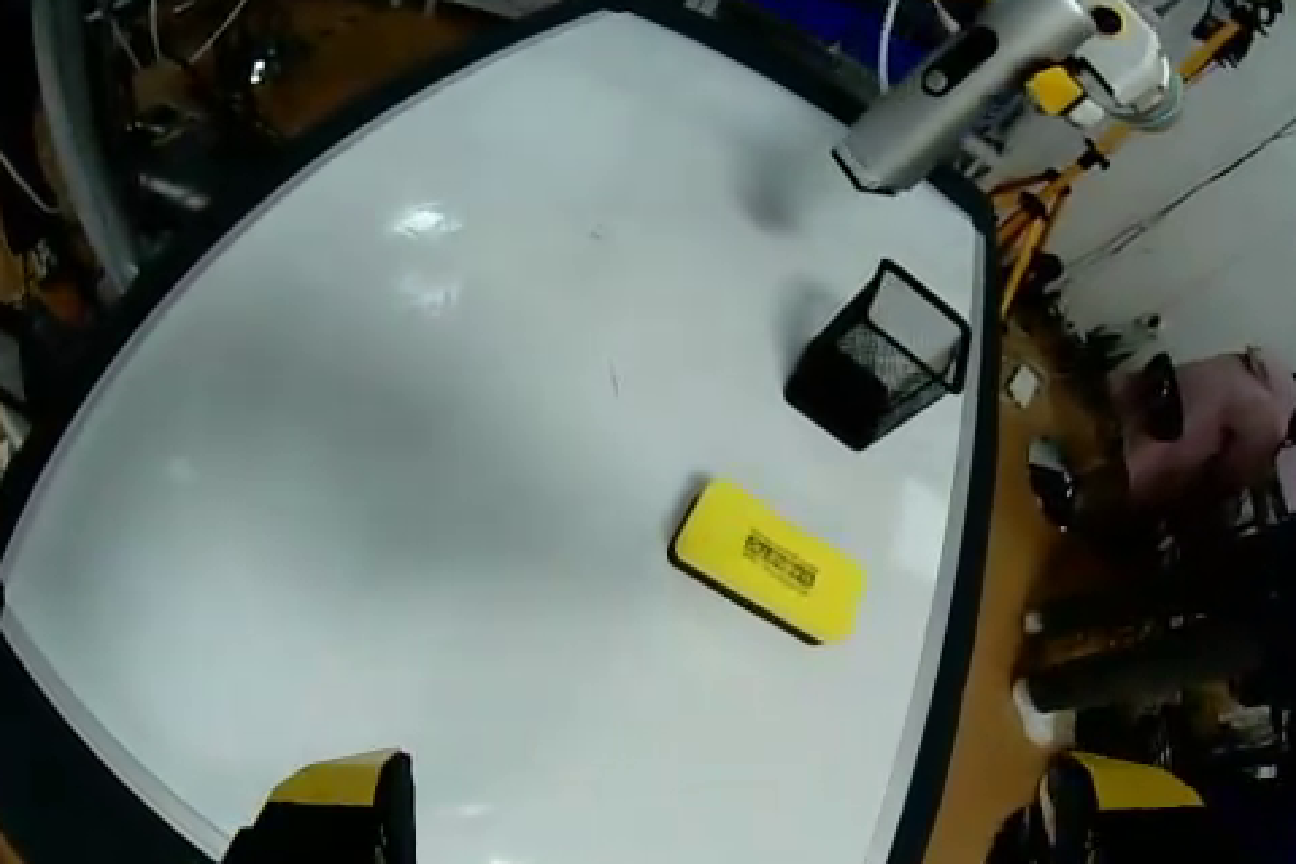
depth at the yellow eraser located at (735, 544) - 30.1 cm
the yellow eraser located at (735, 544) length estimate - 11.0 cm
